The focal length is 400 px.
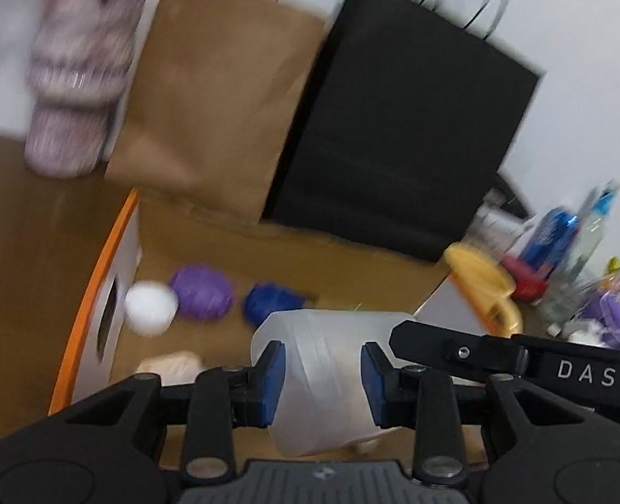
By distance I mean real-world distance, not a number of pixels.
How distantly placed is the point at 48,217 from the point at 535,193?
738 millimetres

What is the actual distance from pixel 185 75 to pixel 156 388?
42.4cm

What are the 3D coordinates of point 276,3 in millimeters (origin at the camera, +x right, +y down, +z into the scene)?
(-41, -286, 397)

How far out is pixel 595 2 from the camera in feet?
1.470

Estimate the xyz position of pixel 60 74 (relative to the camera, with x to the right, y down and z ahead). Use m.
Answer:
(-0.269, -0.189, 0.338)

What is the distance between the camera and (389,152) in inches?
17.76

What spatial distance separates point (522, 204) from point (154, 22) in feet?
1.886

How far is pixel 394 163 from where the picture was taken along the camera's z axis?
1.505 ft

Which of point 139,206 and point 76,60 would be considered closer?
point 139,206

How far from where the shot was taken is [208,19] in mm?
401

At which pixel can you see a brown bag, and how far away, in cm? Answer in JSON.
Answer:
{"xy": [215, 94], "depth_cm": 43.2}

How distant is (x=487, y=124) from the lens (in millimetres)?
442

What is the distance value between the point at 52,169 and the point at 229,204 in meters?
0.229

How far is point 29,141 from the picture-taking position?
0.392 m

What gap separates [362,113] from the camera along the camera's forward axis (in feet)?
1.398

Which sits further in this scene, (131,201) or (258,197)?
(258,197)

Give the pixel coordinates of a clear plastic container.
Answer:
(322,378)

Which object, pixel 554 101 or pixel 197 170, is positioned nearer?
pixel 197 170

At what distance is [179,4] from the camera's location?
395 millimetres
